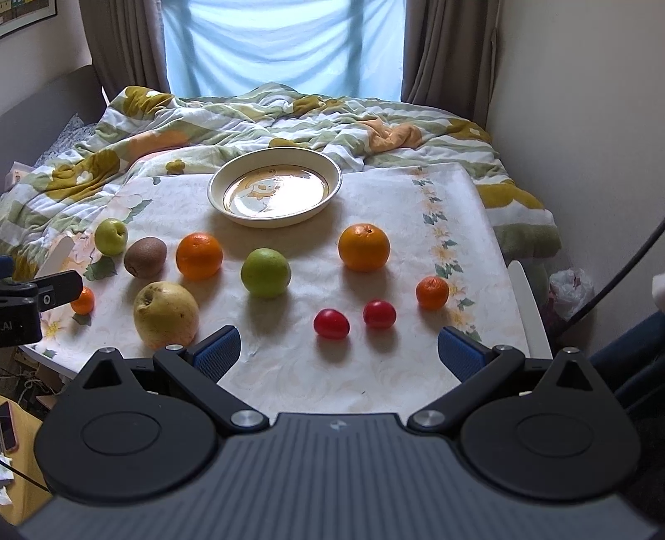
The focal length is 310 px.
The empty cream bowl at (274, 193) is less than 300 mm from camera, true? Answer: no
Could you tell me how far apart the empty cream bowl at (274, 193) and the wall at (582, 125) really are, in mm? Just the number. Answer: 871
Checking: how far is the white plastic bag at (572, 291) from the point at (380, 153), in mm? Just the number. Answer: 716
